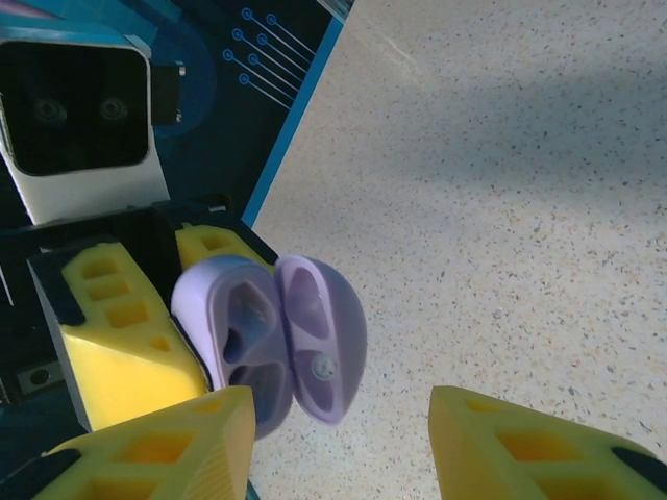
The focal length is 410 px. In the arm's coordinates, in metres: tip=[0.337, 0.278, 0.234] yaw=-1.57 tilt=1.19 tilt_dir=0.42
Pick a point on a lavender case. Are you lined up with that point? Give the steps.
Lavender case: pixel (273, 345)
Spot straight below the gripper: (627, 459)
Offset right in the image: about -0.015 m
Offset up in the image: about 0.016 m
Image right, in the arm's axes = (cos(yaw), sin(yaw)) = (cos(-1.57), sin(-1.57)) = (0.001, -1.000)
Image up, in the arm's axes = (-sin(yaw), cos(yaw)) = (1.000, 0.001)
Move = offset right * image right + offset up * image up = -0.015 * (0.001, -1.000) + 0.016 * (1.000, 0.001) = (0.016, 0.015) m
Goal = tip + move = (0.337, 0.278) + (0.016, 0.015) = (0.353, 0.293) m
Length of the move = sqrt(0.016^2 + 0.015^2) = 0.022 m
Lined up (within 0.02 m)? 0.022 >= 0.02, so no
